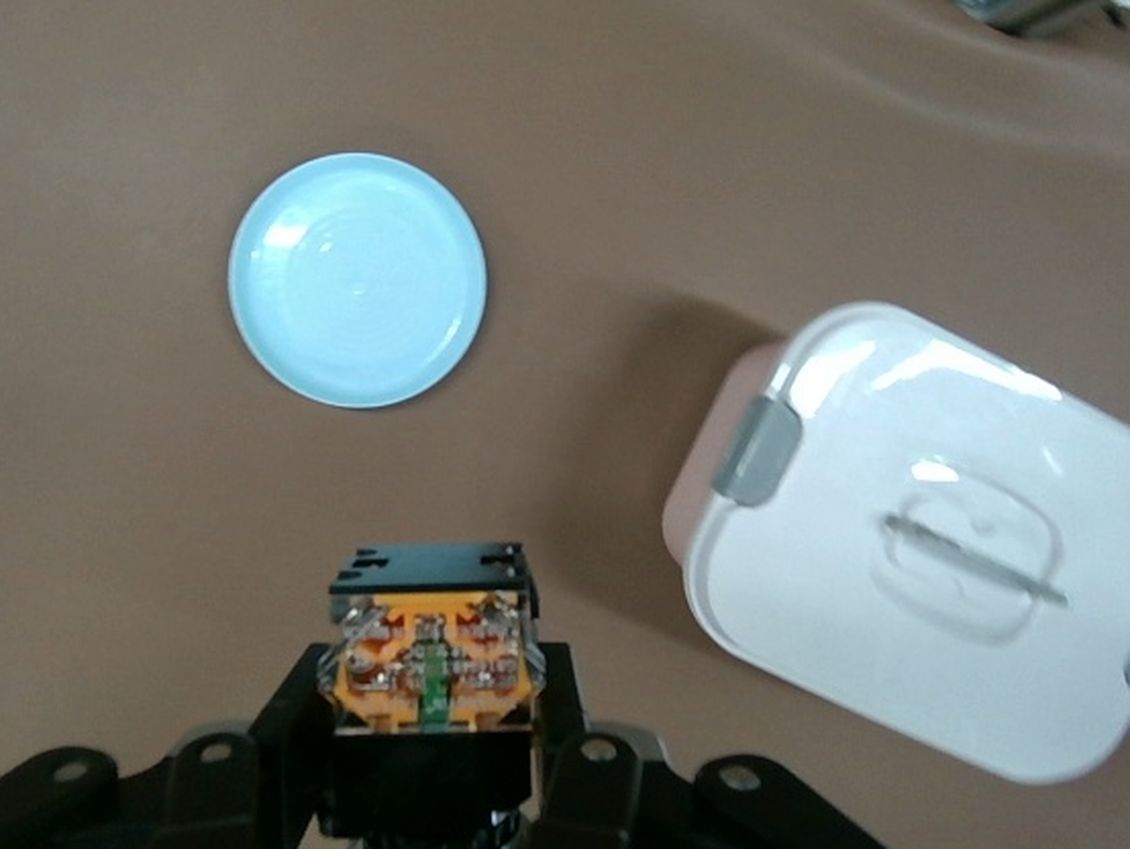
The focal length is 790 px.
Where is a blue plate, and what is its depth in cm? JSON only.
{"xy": [357, 268], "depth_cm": 59.4}
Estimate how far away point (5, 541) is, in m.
0.595
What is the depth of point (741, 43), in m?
0.607
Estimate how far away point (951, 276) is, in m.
0.639
